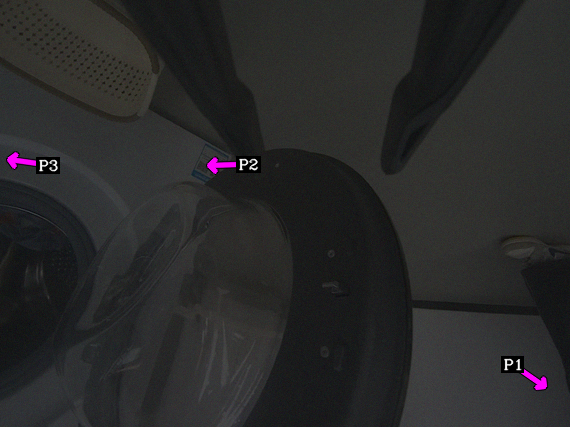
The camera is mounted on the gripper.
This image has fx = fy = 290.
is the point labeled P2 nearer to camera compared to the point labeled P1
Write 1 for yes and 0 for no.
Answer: 1
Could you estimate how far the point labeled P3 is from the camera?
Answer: about 0.499 metres
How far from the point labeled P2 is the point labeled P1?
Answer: about 1.574 metres
